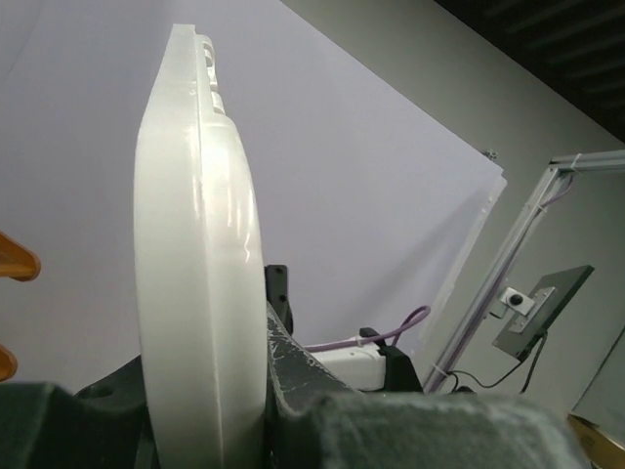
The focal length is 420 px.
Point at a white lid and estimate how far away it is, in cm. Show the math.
Pixel: (200, 282)
Opposite edges: (134, 250), (260, 243)
Size in pixels = √((260 - 134)² + (250 - 243)²) = 126 px
Physical size ≈ 2.2 cm
Depth = focal length · physical size / size in pixels = 420 · 2.2 / 126 = 7.3 cm
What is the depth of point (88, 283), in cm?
81.9
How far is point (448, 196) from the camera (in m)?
1.013
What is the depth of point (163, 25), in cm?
80.9
